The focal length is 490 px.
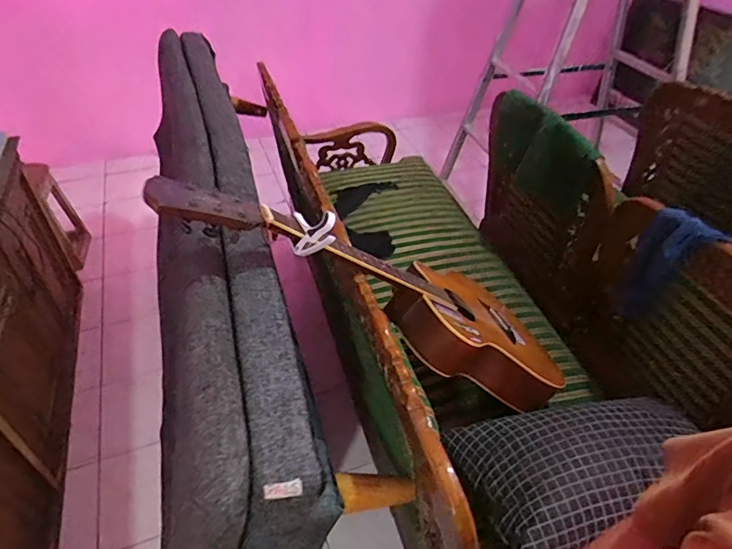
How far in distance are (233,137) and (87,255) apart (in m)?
1.627

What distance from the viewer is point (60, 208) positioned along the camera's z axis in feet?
7.326

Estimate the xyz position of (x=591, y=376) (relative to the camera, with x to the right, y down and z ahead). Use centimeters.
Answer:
(58.5, 26.5, 127.5)

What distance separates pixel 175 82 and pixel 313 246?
0.875m

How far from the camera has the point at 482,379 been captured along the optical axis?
1034 mm

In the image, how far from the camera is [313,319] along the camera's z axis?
95.14 inches

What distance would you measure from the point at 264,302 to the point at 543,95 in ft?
5.937

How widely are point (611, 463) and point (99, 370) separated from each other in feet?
5.722

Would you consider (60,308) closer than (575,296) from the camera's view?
No

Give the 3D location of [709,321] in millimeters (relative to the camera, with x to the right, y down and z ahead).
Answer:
(732, 100, 1046)

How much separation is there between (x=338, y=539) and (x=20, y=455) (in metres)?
0.867

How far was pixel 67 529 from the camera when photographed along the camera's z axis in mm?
1373

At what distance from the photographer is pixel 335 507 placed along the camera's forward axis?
0.704 meters

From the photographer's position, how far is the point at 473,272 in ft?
5.038

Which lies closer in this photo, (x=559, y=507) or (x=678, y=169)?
(x=559, y=507)

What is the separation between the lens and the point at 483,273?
1.522m

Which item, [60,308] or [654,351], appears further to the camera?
[60,308]

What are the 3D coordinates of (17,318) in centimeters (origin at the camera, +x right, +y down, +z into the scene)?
(-100.2, 12.6, 141.5)

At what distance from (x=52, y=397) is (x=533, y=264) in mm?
1628

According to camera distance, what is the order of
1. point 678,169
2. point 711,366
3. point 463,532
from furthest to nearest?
point 678,169 > point 711,366 > point 463,532

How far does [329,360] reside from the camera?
2456 millimetres

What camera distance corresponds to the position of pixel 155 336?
187.5 centimetres

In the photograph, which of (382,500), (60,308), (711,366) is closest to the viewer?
(382,500)
